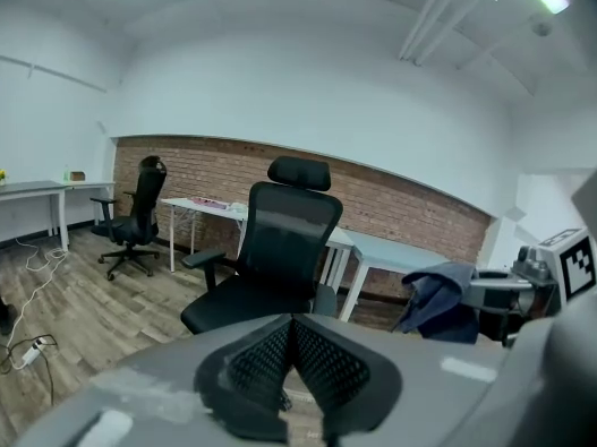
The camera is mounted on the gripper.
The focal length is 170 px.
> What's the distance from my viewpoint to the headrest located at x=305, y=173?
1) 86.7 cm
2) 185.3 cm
1
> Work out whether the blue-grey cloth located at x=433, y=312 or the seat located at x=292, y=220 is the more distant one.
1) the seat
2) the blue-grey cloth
1
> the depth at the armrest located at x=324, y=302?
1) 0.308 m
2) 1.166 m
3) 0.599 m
3
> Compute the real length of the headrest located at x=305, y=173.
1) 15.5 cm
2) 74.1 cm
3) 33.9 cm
3
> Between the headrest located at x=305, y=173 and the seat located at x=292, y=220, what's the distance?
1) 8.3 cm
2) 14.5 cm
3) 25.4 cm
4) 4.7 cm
3
